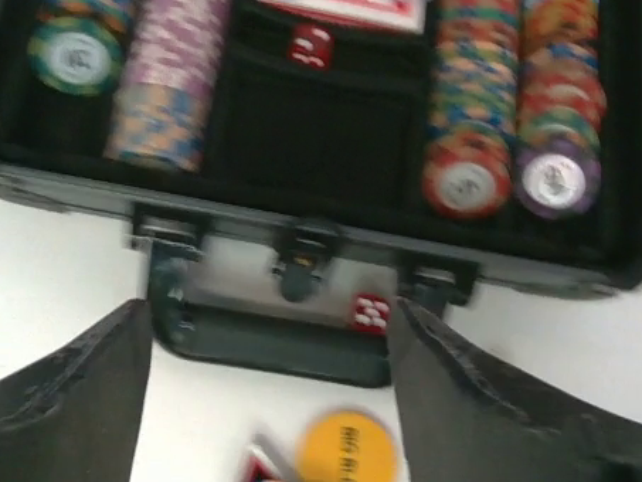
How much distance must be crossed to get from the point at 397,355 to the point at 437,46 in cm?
21.9

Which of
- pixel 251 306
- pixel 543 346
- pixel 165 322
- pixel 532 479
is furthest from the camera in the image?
pixel 543 346

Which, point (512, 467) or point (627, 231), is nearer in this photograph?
point (512, 467)

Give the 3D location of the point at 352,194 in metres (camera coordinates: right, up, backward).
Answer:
(0.015, 0.023, -0.312)

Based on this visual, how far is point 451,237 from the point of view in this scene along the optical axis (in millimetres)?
287

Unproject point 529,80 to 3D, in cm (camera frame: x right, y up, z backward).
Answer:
(10.4, 8.1, -31.5)

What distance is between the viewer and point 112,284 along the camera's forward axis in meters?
0.288

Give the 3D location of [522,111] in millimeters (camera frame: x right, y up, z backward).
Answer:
(100, 65, -314)

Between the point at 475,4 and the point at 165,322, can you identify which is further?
the point at 475,4

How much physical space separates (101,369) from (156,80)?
19.4 centimetres

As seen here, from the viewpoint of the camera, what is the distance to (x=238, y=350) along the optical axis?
0.274m

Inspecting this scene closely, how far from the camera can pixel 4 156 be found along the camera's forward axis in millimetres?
251

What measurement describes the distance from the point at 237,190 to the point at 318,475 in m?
0.136

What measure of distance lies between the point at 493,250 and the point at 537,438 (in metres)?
0.222

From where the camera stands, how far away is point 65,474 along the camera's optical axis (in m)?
0.085

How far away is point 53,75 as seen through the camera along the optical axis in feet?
0.936

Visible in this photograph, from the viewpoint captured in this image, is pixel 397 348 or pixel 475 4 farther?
pixel 475 4

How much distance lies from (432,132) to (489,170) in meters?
0.034

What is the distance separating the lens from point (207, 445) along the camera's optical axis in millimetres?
279

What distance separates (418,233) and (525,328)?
86 millimetres

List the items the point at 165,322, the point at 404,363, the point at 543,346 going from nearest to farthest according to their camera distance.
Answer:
the point at 404,363
the point at 165,322
the point at 543,346

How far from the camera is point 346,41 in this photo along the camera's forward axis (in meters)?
0.324

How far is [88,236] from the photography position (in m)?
0.292
